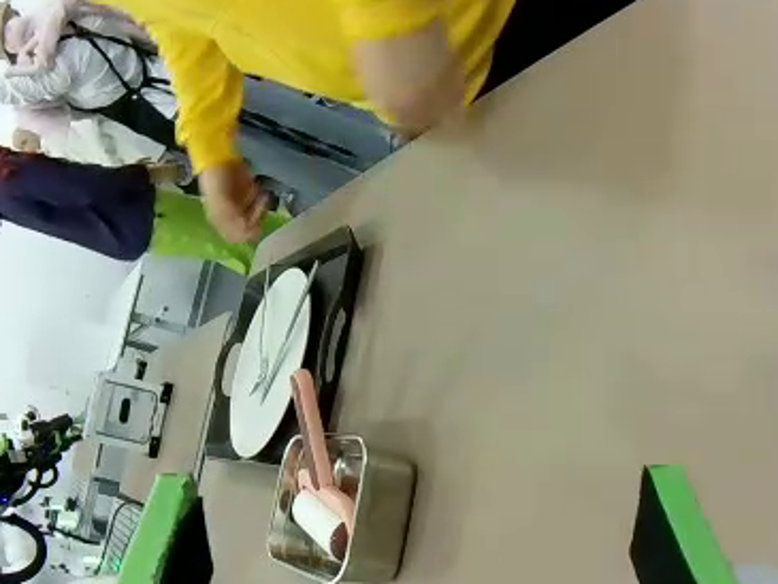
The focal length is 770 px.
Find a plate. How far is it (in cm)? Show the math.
Pixel: (256, 416)
Opposite edges: (243, 458), (295, 269)
Size in the image = √((295 - 243)² + (458 - 269)²) = 196 px
True size ≈ 25.8 cm
Depth = focal length · true size / size in the image = 770 · 25.8 / 196 = 101.4 cm
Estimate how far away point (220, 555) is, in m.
1.00
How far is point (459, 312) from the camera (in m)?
0.67
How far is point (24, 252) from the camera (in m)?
3.37
